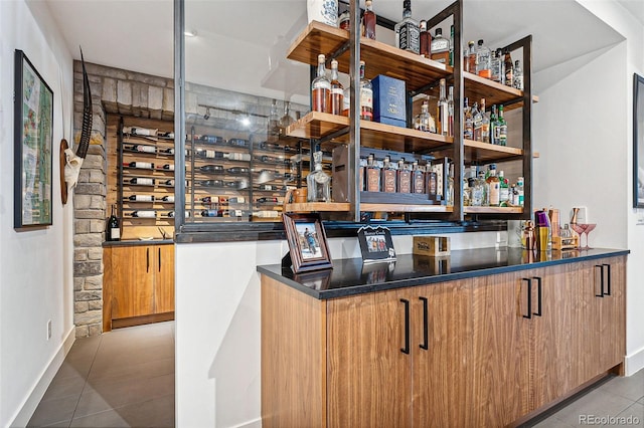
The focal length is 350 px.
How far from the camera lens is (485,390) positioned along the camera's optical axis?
1599 millimetres

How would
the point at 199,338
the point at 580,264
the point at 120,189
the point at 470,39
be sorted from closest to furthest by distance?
1. the point at 199,338
2. the point at 580,264
3. the point at 470,39
4. the point at 120,189

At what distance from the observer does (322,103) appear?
1616 mm

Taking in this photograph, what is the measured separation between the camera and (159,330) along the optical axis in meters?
3.54

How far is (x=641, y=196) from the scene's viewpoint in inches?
100

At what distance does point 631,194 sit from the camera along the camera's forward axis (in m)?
2.47

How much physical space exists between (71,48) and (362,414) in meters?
3.67

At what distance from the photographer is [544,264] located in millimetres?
1816

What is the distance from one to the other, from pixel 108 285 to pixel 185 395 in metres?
2.47

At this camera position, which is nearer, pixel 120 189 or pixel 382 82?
pixel 382 82

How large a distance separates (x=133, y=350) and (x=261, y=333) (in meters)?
1.91

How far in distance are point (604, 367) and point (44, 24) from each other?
4.35 m

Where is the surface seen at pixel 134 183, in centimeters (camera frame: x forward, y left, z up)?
(400, 216, 35)

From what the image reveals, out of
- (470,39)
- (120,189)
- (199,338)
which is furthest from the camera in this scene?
(120,189)

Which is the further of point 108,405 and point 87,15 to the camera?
point 87,15

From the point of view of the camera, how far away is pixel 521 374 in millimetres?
1734

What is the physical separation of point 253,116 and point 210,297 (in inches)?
41.0

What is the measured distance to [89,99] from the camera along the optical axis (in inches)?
111

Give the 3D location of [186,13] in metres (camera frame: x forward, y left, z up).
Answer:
(1.83, 0.71, 1.05)

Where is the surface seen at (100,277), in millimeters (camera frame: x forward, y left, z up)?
(3359, 2145, -618)

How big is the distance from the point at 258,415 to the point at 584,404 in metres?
1.96

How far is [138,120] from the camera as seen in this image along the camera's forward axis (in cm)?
410
